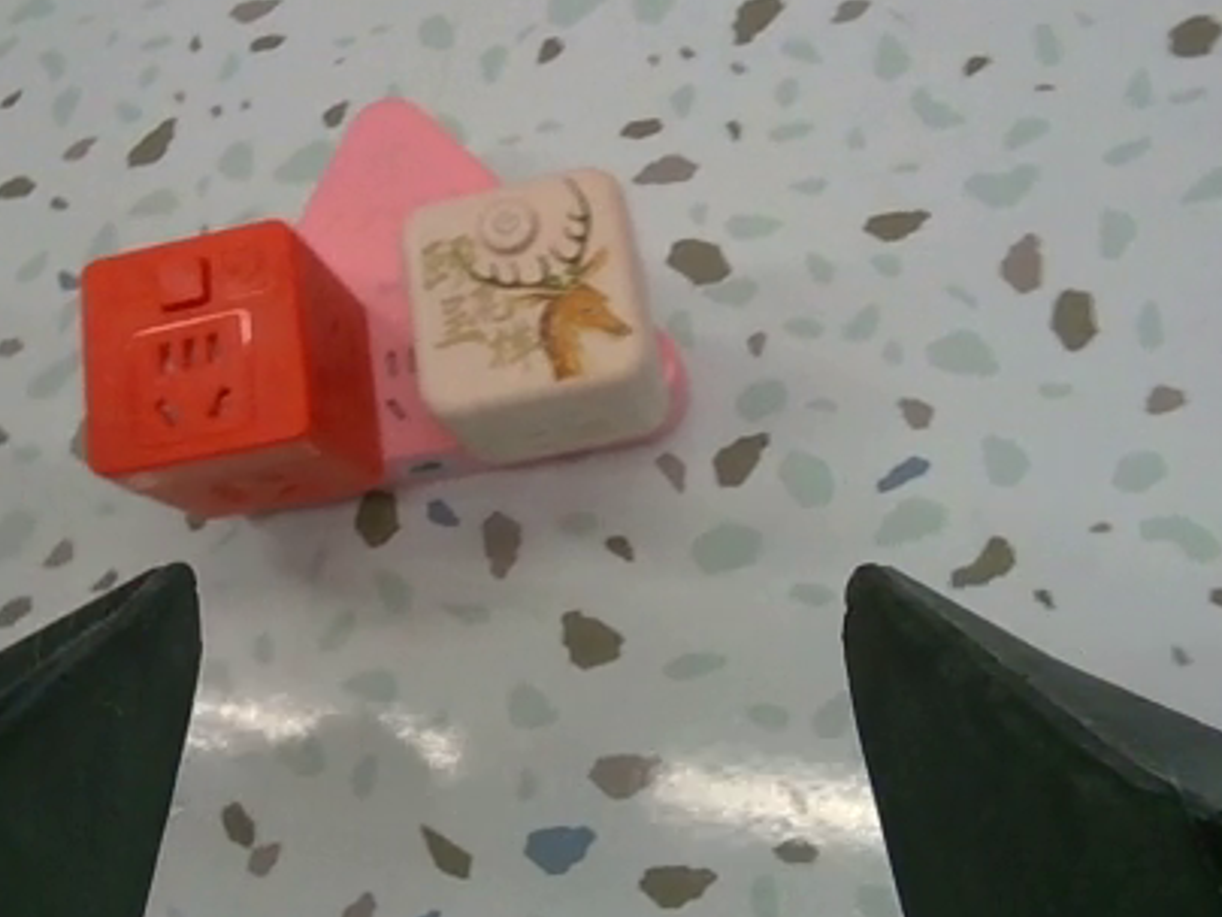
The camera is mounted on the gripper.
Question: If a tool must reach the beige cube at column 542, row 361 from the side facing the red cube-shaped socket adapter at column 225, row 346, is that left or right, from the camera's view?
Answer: Left

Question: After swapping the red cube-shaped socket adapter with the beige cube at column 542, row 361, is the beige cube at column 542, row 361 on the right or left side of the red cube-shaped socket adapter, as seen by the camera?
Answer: Left

